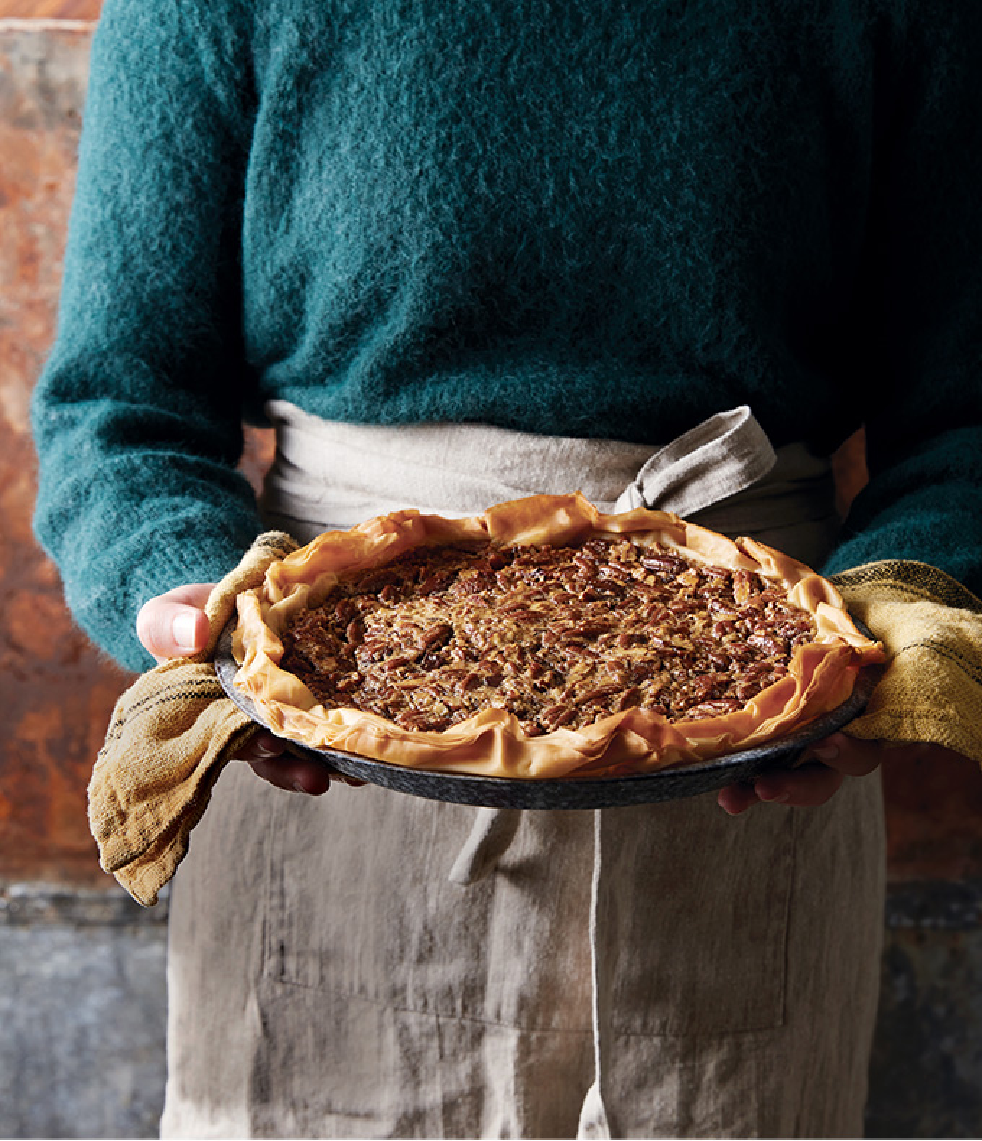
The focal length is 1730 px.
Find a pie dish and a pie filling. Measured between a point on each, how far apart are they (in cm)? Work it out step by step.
Pie dish: pixel (550, 610), depth ≈ 78.0 cm
Pie filling: pixel (545, 637), depth ≈ 75.8 cm
Difference in the image plane ≈ 1.2 cm
Depth difference = 78.0 - 75.8 = 2.2 cm
Distance = √(difference in the image plane² + depth difference²) = √(1.2² + 2.2²) = 2.5 cm
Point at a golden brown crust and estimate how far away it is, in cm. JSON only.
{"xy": [496, 724], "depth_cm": 65.7}
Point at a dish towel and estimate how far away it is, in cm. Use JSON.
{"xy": [172, 748], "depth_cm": 70.3}
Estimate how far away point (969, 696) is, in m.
0.712
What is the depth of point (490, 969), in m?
0.853
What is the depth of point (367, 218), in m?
0.822
